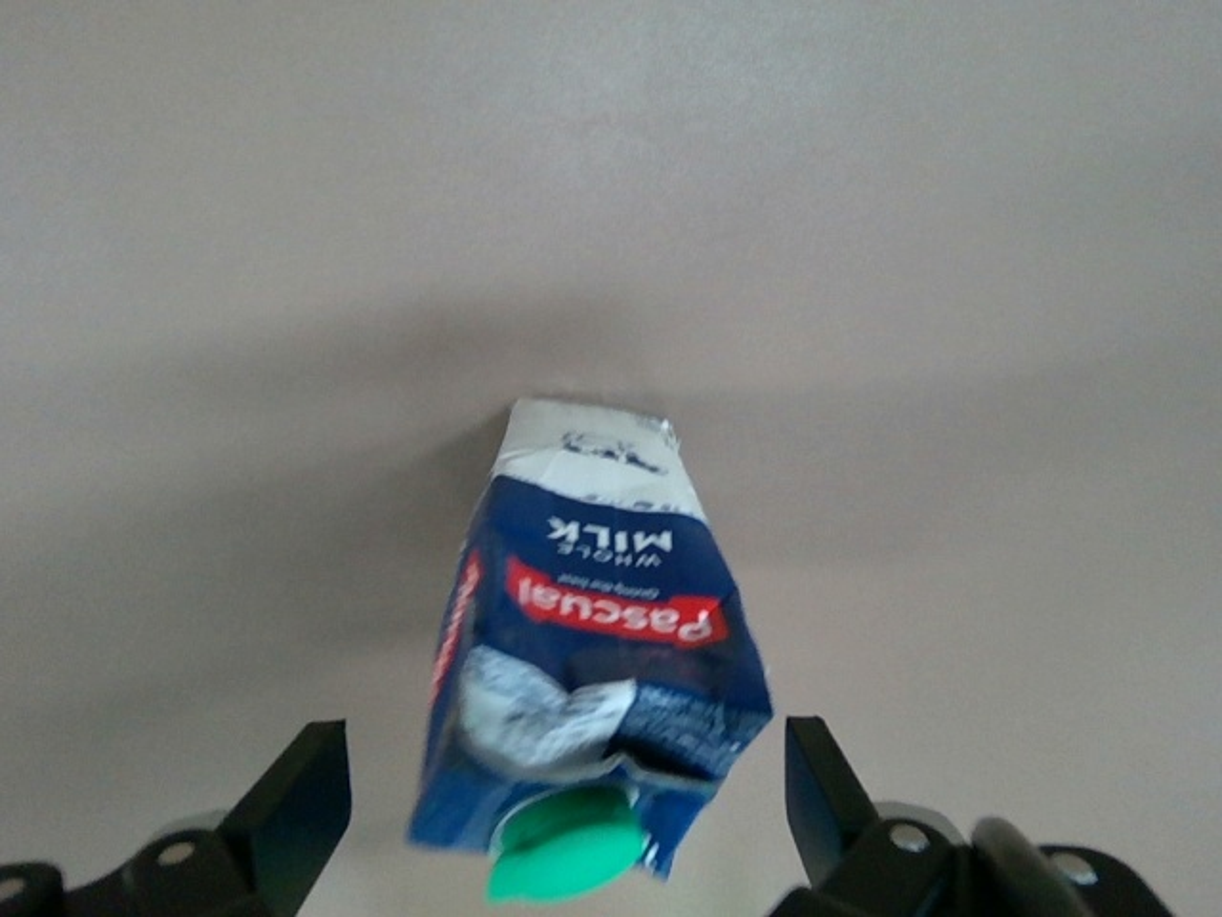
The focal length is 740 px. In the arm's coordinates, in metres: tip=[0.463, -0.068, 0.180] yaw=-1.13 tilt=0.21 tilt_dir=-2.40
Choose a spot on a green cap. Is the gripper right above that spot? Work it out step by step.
Green cap: pixel (575, 839)
Spot straight below the gripper: (567, 730)
Offset right in the image ~ 0.000 m
Offset up in the image ~ -0.016 m
Image right, in the arm's axes = (cos(yaw), sin(yaw)) = (cos(-1.13), sin(-1.13)) = (0.427, -0.904)
Image up, in the arm's axes = (-sin(yaw), cos(yaw)) = (0.904, 0.427)
Move = offset right * image right + offset up * image up = 0.000 * (0.427, -0.904) + (-0.016) * (0.904, 0.427) = (-0.014, -0.007) m
Target = tip + move = (0.463, -0.068) + (-0.014, -0.007) = (0.449, -0.075) m
Distance to move = sqrt((-0.014)**2 + (-0.007)**2) = 0.016 m
Lined up (within 0.02 m)? 0.016 < 0.02, so yes
